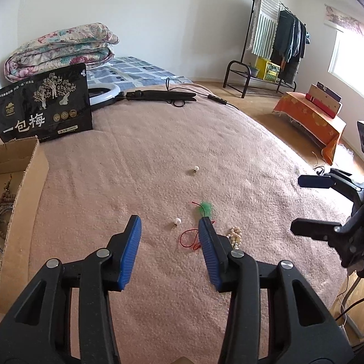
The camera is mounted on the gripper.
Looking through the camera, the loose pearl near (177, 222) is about 8.4in away.
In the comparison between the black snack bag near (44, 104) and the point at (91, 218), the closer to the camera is the point at (91, 218).
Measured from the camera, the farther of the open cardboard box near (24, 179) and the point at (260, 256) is the point at (260, 256).
